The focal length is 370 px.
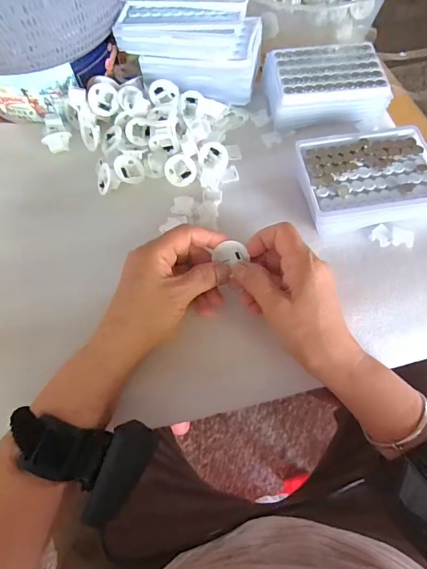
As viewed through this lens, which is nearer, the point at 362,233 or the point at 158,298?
the point at 158,298

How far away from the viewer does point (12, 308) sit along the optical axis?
0.351m

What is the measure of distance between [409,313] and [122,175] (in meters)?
0.312

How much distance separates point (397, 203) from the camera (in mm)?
350

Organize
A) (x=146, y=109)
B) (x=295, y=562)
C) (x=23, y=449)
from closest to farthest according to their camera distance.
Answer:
1. (x=23, y=449)
2. (x=295, y=562)
3. (x=146, y=109)

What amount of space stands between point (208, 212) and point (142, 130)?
125mm

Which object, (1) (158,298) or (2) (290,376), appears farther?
(2) (290,376)

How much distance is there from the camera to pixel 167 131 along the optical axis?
40.3 cm

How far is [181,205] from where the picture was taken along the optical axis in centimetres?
38.7

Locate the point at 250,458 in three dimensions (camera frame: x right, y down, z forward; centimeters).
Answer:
(9.5, 43.8, 93.2)

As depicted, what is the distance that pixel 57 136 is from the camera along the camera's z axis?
41.5cm

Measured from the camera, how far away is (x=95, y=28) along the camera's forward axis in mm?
372

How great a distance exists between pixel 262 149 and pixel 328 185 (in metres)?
0.105

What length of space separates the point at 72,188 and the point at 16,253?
0.103m

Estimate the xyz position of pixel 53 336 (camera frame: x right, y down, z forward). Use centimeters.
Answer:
(-15.8, 5.2, 37.0)

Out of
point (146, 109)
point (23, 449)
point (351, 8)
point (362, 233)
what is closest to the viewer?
point (23, 449)

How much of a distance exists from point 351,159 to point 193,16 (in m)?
0.220

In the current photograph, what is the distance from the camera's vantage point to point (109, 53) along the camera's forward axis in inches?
17.37

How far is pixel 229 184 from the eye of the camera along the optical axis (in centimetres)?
40.0

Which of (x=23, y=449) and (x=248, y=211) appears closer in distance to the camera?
(x=23, y=449)

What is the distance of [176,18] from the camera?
38.2 cm

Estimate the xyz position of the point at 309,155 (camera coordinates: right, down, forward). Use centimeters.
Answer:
(9.6, -12.9, 36.6)

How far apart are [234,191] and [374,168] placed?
14.2 cm
